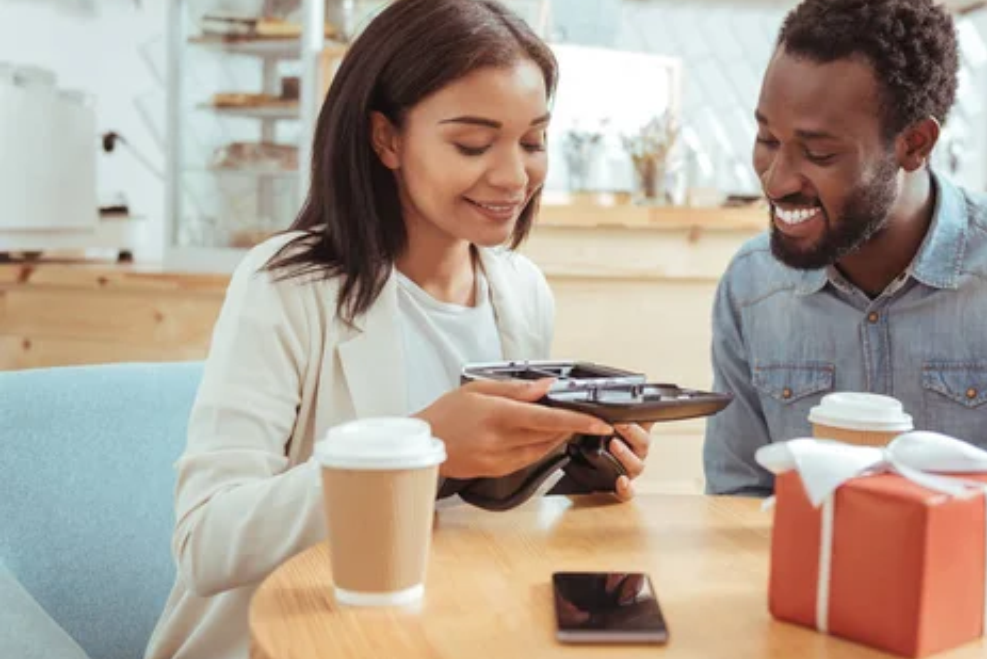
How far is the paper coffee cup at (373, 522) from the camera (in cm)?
99.0
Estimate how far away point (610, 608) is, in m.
1.008
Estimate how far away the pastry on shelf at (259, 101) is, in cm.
457.4
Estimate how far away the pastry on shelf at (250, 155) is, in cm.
461.7
